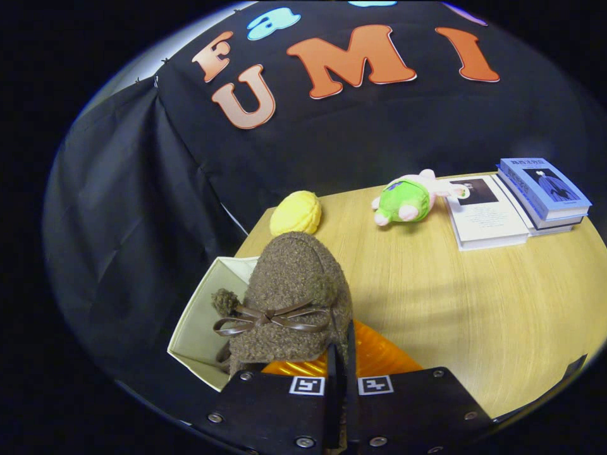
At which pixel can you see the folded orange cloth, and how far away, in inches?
I can't find the folded orange cloth in this picture.
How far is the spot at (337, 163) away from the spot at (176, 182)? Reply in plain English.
Looks like 31.7 inches.
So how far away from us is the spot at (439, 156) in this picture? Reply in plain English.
22.8 inches, roughly.
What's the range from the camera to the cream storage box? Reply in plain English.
About 12.9 inches from the camera.
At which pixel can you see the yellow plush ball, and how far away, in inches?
(296, 213), 23.2 inches
